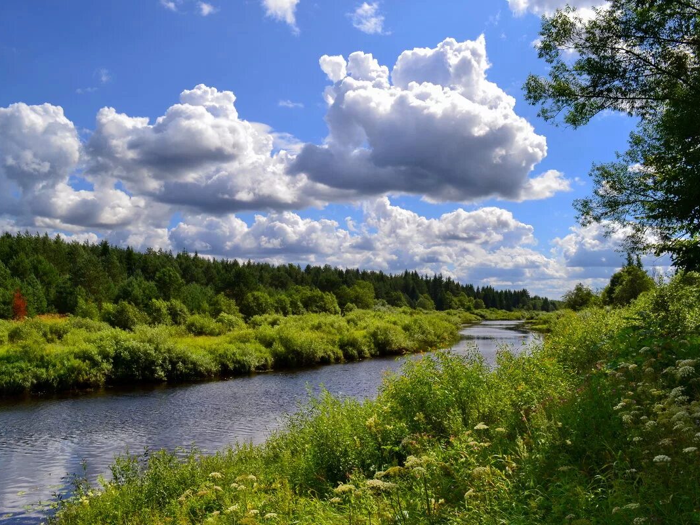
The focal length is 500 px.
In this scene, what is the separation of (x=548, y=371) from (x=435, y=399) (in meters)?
3.35

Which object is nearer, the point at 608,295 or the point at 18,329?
the point at 18,329

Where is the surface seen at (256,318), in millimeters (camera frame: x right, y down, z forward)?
(-9589, 5767, 50639)

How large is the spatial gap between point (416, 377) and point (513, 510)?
6.12 metres

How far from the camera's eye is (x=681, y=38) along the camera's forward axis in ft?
28.7

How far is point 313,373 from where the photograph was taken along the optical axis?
3376cm

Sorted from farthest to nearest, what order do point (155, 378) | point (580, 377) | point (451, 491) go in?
point (155, 378), point (580, 377), point (451, 491)

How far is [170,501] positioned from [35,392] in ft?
70.6

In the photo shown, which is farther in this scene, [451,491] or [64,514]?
[64,514]

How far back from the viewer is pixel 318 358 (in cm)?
3966

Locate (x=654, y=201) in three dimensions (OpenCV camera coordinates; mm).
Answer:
(5614, -1119, 9300)

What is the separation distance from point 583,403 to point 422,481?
254cm

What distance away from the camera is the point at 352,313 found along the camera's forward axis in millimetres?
61591

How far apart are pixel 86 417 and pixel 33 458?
19.1 ft

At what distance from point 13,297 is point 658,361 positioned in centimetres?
5984

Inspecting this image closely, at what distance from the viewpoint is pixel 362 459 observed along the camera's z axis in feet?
31.5

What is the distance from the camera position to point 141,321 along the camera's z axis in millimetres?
46154

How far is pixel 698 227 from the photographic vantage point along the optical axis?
8.72 m

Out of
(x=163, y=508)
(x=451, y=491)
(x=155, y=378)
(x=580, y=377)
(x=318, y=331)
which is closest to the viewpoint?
(x=451, y=491)

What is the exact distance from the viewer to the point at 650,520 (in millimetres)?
4019

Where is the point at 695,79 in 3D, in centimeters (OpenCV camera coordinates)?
(567, -300, 830)

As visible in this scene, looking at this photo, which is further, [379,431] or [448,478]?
[379,431]

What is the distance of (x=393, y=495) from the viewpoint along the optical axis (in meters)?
6.72
